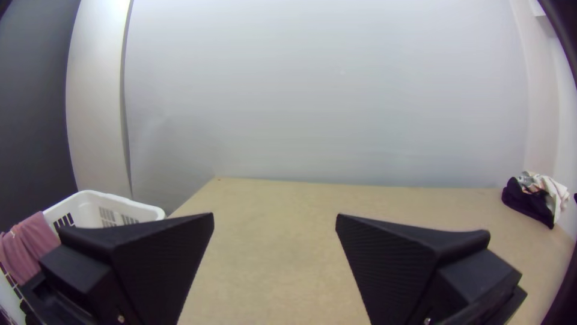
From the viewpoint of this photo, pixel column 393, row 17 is 41.2 centimetres away.
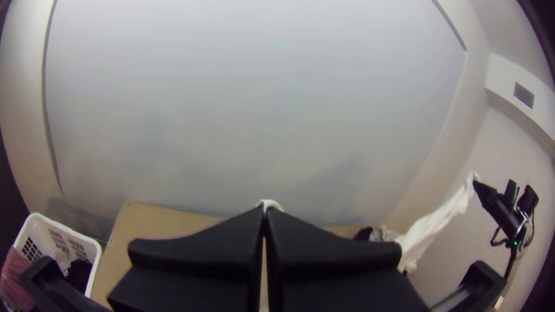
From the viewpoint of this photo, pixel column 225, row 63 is 48.2 centimetres away.
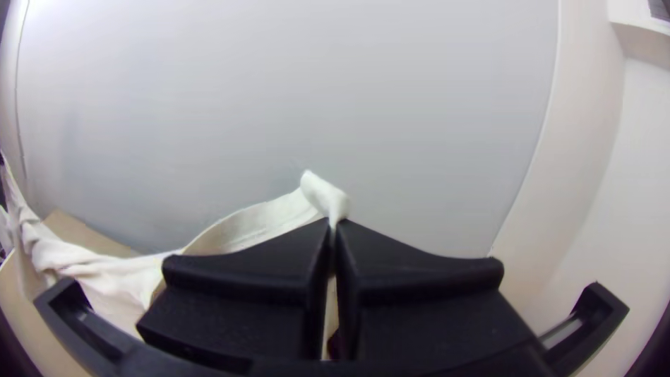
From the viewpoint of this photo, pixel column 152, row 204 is 45.6 centimetres away.
